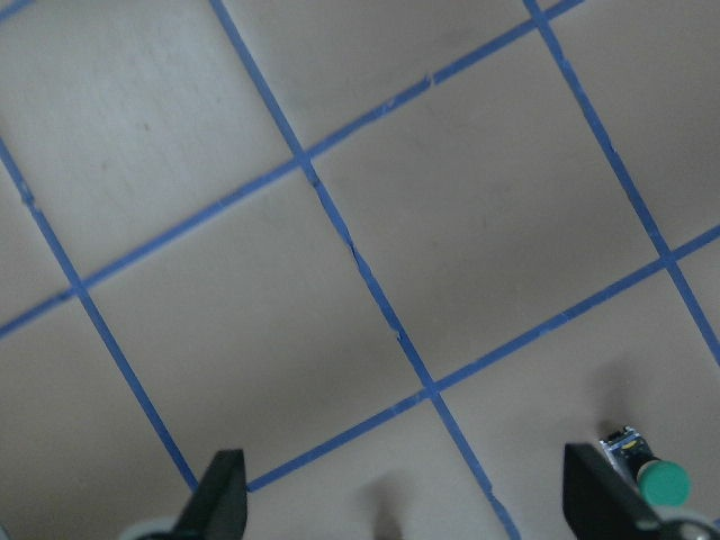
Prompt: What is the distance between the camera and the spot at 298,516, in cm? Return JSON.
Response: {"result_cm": 48.6}

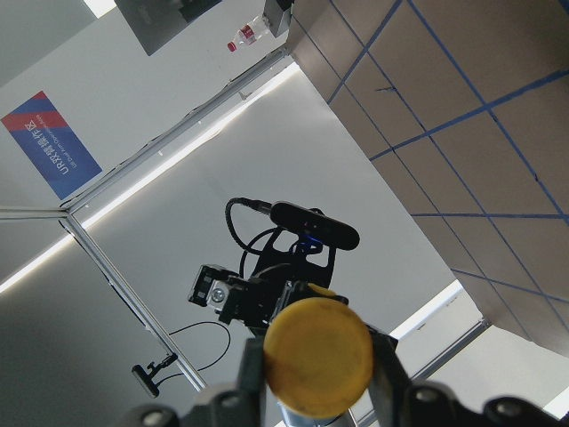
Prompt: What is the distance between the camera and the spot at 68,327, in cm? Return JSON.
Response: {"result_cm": 238.1}

